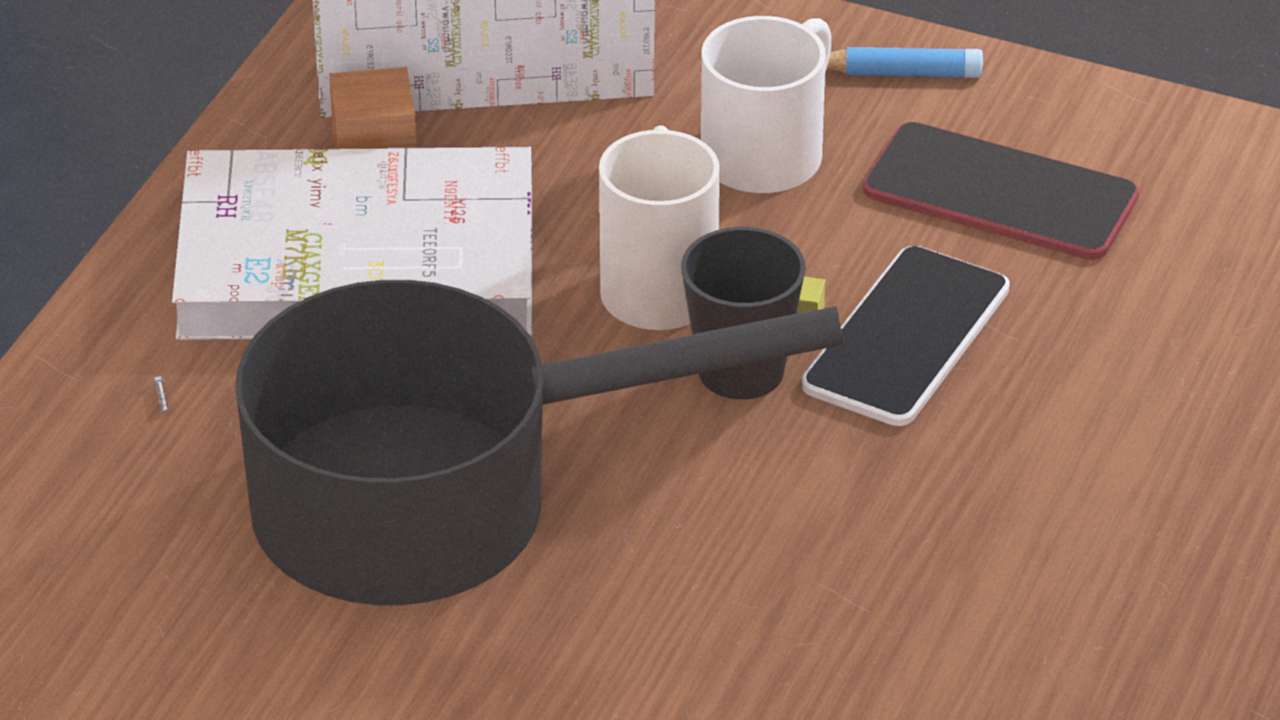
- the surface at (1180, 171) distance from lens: 2.65 metres
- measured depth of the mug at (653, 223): 2.48 metres
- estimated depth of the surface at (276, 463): 2.32 metres
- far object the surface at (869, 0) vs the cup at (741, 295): the surface at (869, 0)
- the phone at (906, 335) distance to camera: 2.52 metres
